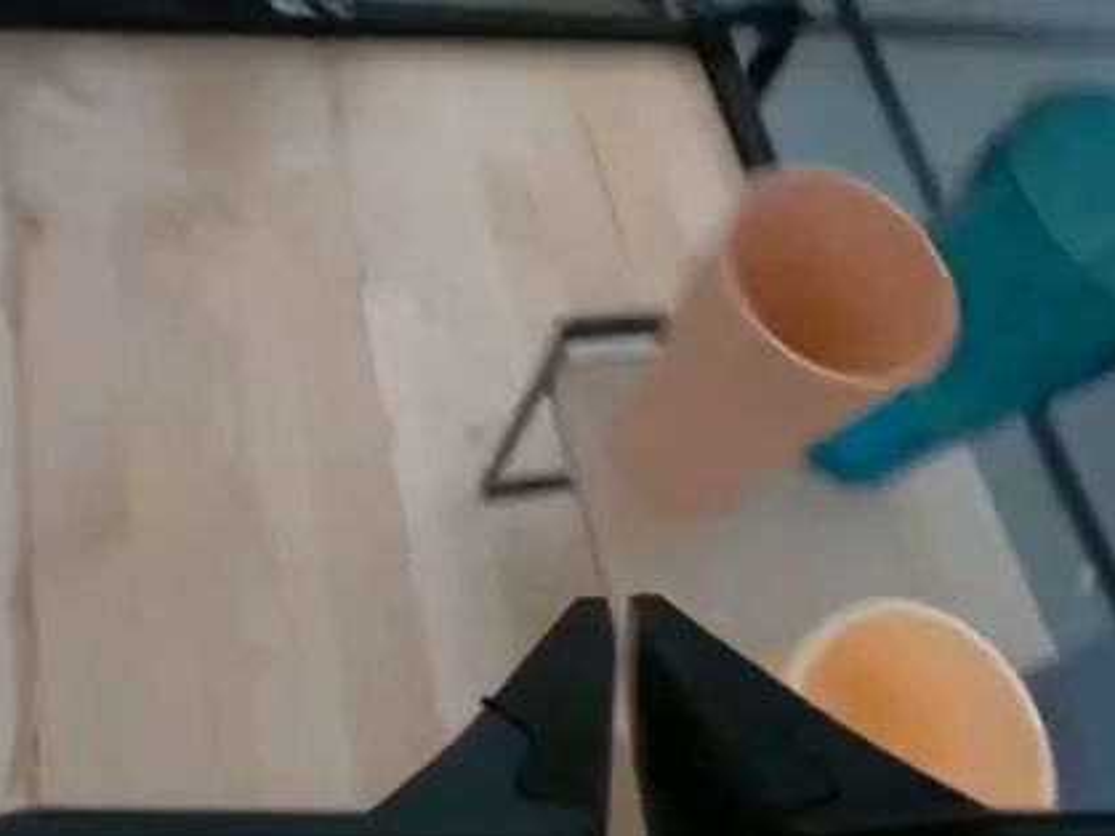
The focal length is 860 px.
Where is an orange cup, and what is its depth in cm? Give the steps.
Location: (895, 666)
Edges: (821, 627), (1050, 758)
Apparent size = √((1050 - 821)² + (758 - 627)²) = 264 px
Real size ≈ 7.5 cm
Distance from the camera = focal length · real size / apparent size = 860 · 7.5 / 264 = 24.4 cm
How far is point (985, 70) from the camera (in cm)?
221.7
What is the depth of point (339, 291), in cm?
52.7
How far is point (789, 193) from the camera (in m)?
0.27
